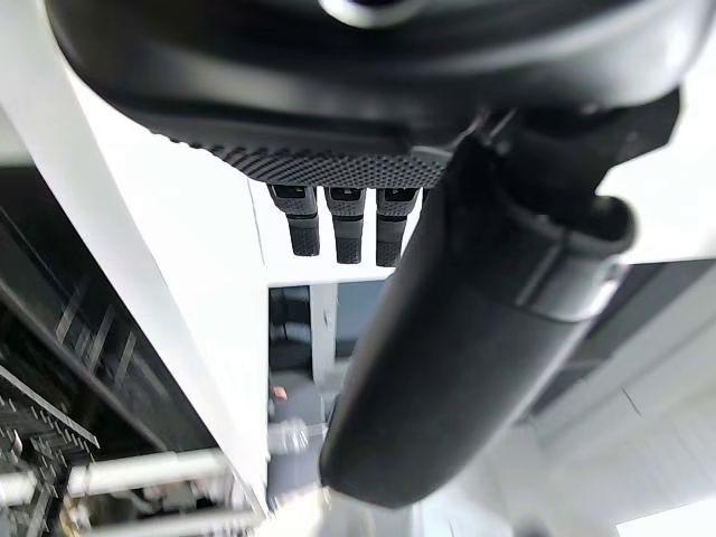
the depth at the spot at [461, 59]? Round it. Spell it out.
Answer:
Four centimetres
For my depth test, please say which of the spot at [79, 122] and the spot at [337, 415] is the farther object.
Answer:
The spot at [79, 122]
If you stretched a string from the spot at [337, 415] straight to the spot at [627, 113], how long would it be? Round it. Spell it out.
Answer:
Nine centimetres
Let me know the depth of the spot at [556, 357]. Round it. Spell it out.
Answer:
Five centimetres
